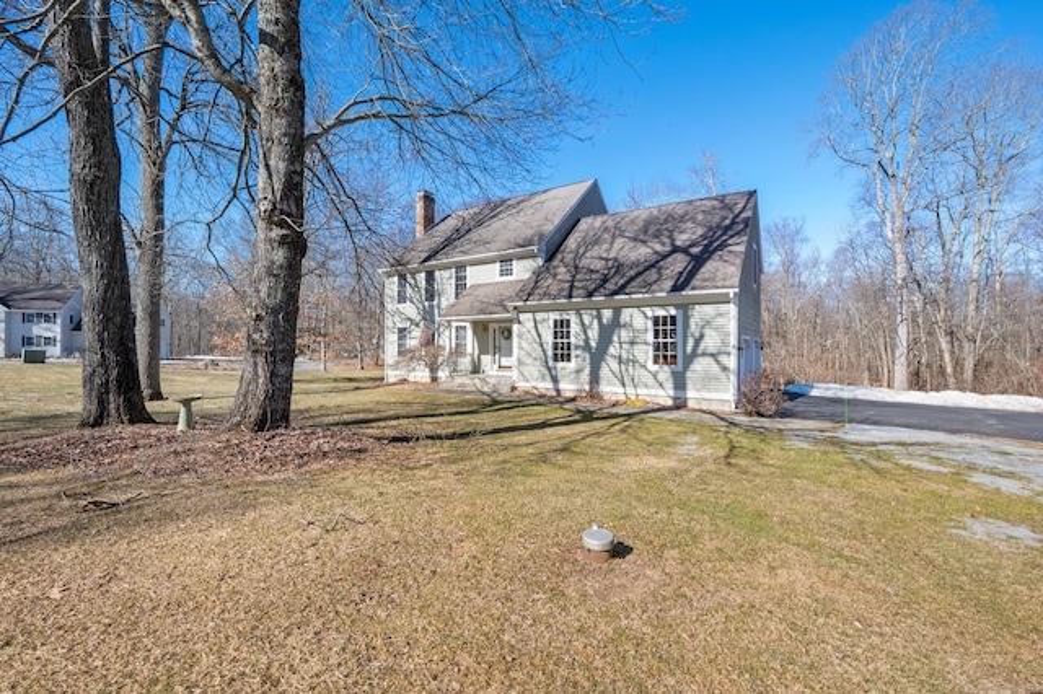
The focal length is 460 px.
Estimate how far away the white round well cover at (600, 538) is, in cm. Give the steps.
Edge pixels: (581, 538), (615, 538)
True span ≈ 23.5 cm
Apparent span = 615 - 581 = 34 px
Distance from the camera = focal length × true span / apparent span = 460 × 23.5 / 34 = 317.9 cm
